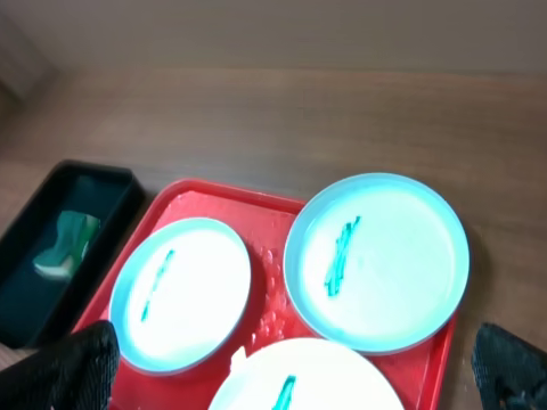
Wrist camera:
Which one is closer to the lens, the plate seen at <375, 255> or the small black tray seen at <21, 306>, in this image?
plate

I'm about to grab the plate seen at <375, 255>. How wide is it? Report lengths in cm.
18.3

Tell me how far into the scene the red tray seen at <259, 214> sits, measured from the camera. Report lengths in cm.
47.7

